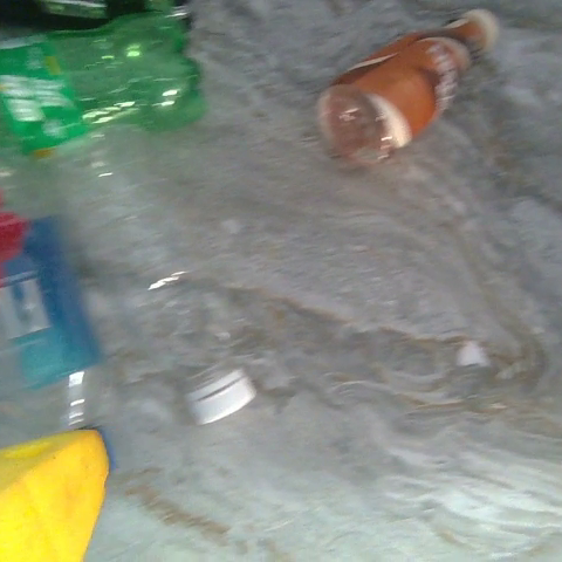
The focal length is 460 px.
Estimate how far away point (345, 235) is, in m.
0.305
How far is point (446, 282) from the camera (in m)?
0.316
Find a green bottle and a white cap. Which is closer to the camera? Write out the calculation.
Green bottle: pixel (34, 93), depth ~ 21.7 cm
White cap: pixel (224, 391), depth ~ 24.5 cm
Comparison: 21.7 < 24.5
Answer: green bottle
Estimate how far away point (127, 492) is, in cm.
24.1
